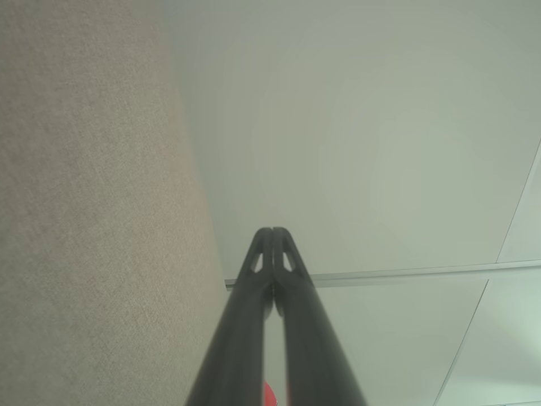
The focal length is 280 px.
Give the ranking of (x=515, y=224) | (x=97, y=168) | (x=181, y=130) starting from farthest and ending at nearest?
(x=515, y=224), (x=181, y=130), (x=97, y=168)

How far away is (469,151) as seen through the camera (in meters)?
0.76

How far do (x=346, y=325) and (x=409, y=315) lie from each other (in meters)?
0.26

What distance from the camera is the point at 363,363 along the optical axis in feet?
3.90

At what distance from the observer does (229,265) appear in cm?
95.9

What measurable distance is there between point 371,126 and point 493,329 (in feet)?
3.06

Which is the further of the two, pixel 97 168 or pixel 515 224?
pixel 515 224

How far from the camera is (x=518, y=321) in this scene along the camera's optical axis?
3.169ft

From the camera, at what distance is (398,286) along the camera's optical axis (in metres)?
1.00

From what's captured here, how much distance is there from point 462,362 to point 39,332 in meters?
1.42

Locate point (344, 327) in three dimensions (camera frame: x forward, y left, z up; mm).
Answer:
(1092, -301, -507)

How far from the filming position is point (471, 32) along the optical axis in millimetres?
632

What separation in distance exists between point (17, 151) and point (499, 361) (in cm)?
155.1

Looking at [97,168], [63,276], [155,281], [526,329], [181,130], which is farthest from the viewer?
[526,329]

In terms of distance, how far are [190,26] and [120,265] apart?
2.104 feet

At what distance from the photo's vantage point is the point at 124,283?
0.727 ft

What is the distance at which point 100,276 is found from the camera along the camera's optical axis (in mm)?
197

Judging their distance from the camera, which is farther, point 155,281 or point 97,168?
point 155,281

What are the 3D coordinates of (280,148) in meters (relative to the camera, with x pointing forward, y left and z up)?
(0.781, -0.029, 0.153)

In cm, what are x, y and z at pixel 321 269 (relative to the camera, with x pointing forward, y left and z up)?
(96.7, -18.1, -23.6)

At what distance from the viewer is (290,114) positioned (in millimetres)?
740

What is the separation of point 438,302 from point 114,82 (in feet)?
3.98

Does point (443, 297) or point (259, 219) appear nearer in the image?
point (259, 219)
